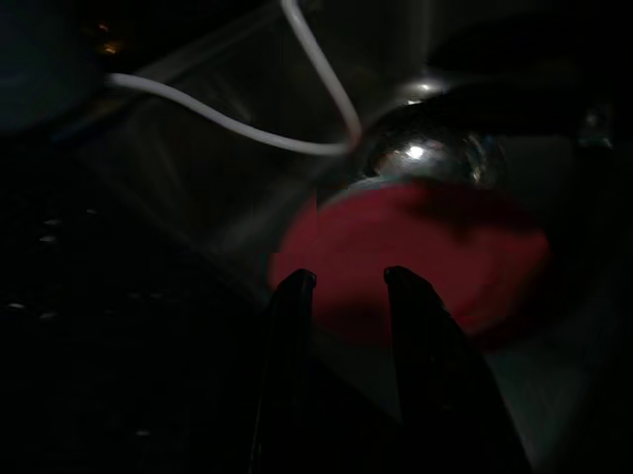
| camera range to the point at <351, 219> | 34.4cm. |
| the point at <421, 71> depth (from camera) | 55.8cm. |
| the point at <315, 227> camera range | 34.9cm. |
| depth reading for the point at <350, 222> | 34.4cm. |
| camera proximity the point at <197, 83> vs the point at <546, 250> | The point at <546, 250>. |
| depth of the point at <488, 309> | 29.1cm. |
| the point at <488, 309> → the point at <197, 83> length | 32.4cm. |
